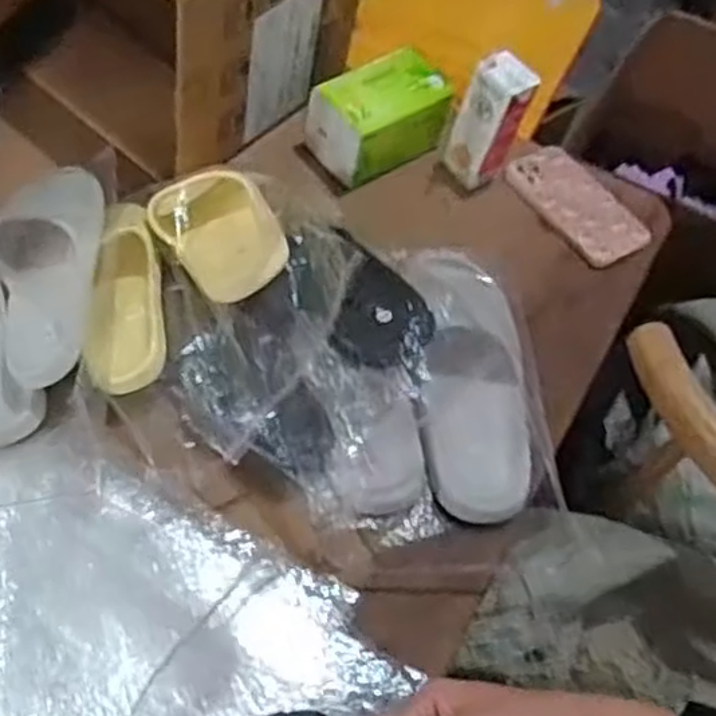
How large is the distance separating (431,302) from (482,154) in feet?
0.823

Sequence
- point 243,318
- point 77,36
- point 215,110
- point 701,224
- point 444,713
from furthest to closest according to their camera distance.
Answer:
point 701,224 → point 77,36 → point 215,110 → point 243,318 → point 444,713

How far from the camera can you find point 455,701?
45.5 centimetres

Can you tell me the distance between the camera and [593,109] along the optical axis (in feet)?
4.817

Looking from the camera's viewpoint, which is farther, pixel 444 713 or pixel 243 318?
pixel 243 318

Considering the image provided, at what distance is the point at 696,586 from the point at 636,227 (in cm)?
37.1

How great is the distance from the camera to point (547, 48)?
120.2 cm

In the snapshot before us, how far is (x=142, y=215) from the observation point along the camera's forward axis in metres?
0.791

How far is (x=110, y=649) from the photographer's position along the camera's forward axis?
631 millimetres

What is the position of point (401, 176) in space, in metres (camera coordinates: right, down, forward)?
(0.039, -0.199, 0.993)

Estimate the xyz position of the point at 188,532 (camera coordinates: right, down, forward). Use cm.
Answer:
(-14.7, 15.1, 68.7)

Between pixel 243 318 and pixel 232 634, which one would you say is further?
pixel 243 318

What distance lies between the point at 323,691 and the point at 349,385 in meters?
0.257

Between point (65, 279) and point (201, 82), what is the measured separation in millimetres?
235

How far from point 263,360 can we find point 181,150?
0.947 feet

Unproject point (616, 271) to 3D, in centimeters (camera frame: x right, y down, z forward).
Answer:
(25.0, -8.1, 93.2)

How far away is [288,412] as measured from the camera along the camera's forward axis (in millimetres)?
699

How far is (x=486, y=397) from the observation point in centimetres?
79.2

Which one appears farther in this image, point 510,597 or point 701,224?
point 701,224

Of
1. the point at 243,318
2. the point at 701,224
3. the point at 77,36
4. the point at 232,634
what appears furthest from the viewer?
the point at 701,224

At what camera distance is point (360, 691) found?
645 millimetres

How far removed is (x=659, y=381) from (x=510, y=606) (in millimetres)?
241

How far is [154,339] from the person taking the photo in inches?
29.40
